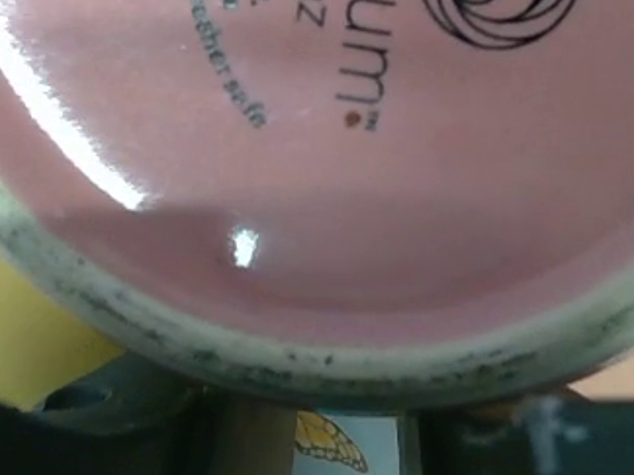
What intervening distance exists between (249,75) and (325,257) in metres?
0.02

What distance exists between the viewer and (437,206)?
69mm

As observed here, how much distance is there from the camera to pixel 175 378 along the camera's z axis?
8.2 centimetres

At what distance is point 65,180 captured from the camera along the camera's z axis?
0.08 m

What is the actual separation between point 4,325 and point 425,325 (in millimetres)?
59

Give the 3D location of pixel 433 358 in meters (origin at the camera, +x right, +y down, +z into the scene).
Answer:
(0.011, 0.011, 0.071)

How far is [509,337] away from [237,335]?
2.5cm

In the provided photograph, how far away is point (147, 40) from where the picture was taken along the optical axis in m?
0.07

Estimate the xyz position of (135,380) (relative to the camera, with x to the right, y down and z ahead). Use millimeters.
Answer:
(-19, 15, 83)

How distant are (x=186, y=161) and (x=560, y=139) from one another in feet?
0.11

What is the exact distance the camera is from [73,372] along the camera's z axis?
106 millimetres

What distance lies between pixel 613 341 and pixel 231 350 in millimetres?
35

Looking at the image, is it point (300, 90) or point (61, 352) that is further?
point (61, 352)

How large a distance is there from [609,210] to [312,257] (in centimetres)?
2.7

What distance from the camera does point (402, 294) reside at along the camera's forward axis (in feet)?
0.24

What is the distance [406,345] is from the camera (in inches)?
2.81

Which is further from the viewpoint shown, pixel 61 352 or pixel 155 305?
pixel 61 352

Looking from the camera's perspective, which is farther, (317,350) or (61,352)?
(61,352)

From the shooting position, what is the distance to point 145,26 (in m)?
0.07

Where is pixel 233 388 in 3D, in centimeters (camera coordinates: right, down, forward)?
(-0.8, 1.5, 7.7)

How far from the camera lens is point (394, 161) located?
0.07 m
